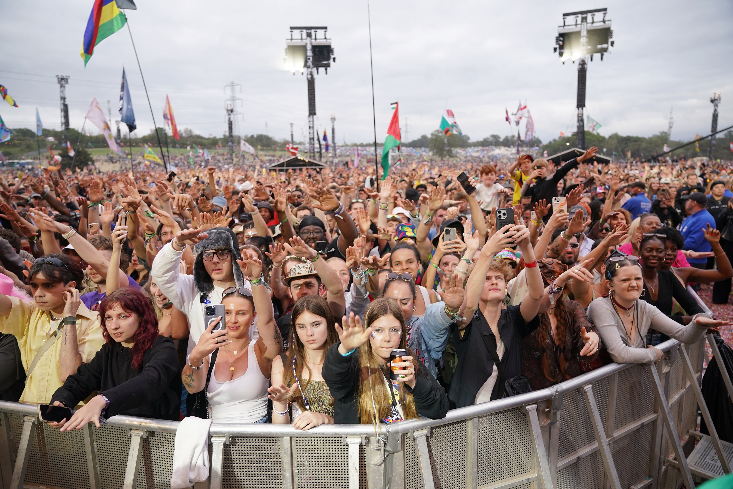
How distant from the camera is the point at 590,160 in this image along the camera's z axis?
2111 centimetres

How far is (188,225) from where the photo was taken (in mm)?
6617

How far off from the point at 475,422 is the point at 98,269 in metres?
3.17

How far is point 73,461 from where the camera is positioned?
8.43ft

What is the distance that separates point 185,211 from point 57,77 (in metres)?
55.5

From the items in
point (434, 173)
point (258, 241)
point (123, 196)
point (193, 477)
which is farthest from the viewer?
point (434, 173)

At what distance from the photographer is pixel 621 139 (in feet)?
260

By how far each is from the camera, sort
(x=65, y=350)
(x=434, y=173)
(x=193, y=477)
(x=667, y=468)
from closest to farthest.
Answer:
(x=193, y=477) < (x=65, y=350) < (x=667, y=468) < (x=434, y=173)

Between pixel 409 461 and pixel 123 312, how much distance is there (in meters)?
1.80

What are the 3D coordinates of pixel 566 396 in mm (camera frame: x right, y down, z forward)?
(1157, 879, 2727)

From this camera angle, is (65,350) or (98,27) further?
(98,27)

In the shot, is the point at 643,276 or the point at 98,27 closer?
the point at 643,276

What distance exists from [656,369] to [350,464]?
7.44ft

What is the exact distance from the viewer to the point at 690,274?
4836mm

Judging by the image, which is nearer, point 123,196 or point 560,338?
point 560,338

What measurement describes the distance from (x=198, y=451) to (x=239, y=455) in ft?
0.67

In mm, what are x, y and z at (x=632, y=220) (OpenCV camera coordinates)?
(4355, -386, 7699)

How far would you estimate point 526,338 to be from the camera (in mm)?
3078

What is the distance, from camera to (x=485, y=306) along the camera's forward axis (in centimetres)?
311

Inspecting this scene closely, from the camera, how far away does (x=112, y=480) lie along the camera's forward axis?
98.9 inches

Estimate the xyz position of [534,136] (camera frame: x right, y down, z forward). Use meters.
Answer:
(15.19, -9.74, 42.50)

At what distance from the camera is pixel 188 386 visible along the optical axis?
8.71ft

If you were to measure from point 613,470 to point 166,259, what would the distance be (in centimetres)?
316
